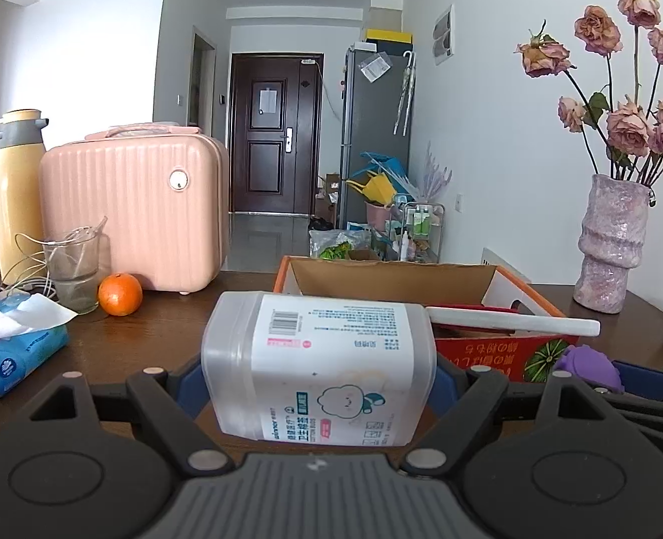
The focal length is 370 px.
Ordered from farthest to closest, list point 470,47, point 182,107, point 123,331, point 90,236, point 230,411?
point 182,107 → point 470,47 → point 90,236 → point 123,331 → point 230,411

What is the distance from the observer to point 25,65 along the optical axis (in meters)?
2.05

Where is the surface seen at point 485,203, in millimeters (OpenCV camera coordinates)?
(700, -296, 1578)

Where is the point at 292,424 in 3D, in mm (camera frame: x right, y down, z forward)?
(-14, 56, 126)

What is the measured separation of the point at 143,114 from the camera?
233.6cm

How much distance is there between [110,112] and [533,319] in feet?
9.76

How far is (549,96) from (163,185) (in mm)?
1212

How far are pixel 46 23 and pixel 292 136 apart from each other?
128.16 inches

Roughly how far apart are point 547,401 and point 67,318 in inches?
16.82

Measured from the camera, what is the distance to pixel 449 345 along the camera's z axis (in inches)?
12.74

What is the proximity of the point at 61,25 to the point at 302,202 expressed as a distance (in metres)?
3.57

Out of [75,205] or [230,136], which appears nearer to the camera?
[75,205]

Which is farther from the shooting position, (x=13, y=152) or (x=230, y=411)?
(x=13, y=152)

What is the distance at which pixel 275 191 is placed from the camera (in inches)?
187.47

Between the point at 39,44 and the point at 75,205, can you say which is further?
the point at 39,44

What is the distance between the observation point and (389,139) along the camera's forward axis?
2957 mm

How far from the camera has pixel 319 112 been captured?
175.31 inches

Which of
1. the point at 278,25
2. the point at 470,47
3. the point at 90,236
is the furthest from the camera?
the point at 278,25

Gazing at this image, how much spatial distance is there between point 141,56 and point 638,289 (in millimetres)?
3076

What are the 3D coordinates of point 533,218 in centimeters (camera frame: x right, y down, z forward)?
(71.8, -17.5, 118.0)

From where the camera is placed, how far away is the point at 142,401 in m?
0.08

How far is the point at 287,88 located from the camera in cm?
433.8

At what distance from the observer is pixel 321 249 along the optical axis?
2.80m
